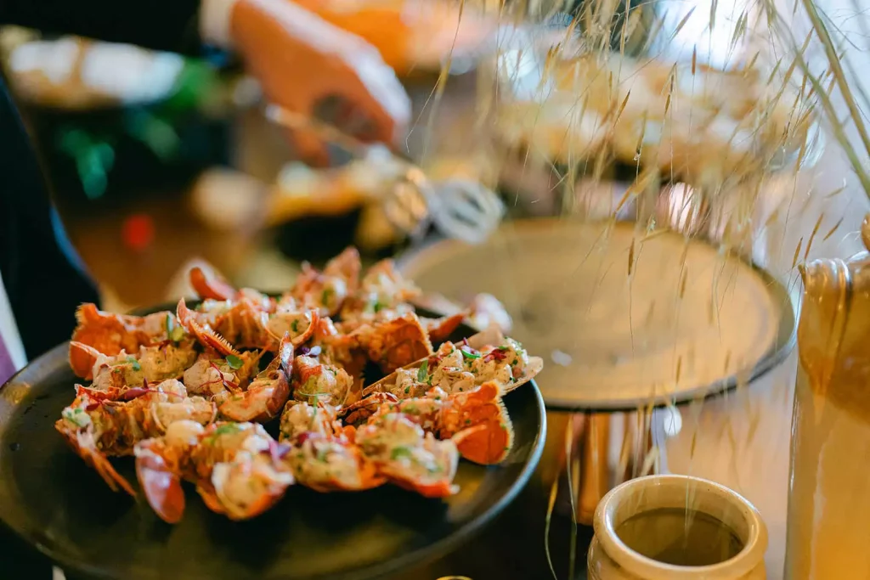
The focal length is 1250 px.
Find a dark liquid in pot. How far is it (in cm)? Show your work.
Position in the image: (680, 537)
Opposite edges: (616, 529), (742, 545)
Span in pixels = sqrt((742 - 616)^2 + (545 - 529)^2) = 127 px
True span ≈ 6.6 cm
Distance from the camera = focal length * true span / span in pixels = 1250 * 6.6 / 127 = 65.0 cm
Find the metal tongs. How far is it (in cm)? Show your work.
Position in the image: (415, 190)
Opposite edges: (267, 109), (492, 232)
Span in pixels = sqrt((492 - 267)^2 + (232 - 109)^2) = 256 px
True span ≈ 20.9 cm
Distance from the camera = focal length * true span / span in pixels = 1250 * 20.9 / 256 = 102.1 cm
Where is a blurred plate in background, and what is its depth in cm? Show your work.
Position in the image: (619, 310)
Opposite edges: (403, 261), (790, 345)
Span in pixels = sqrt((790 - 403)^2 + (345 - 261)^2) = 396 px
True span ≈ 25.2 cm
Distance from the camera = focal length * true span / span in pixels = 1250 * 25.2 / 396 = 79.5 cm
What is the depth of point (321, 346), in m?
0.654
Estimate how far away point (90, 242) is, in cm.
134.2
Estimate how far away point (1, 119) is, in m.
0.765
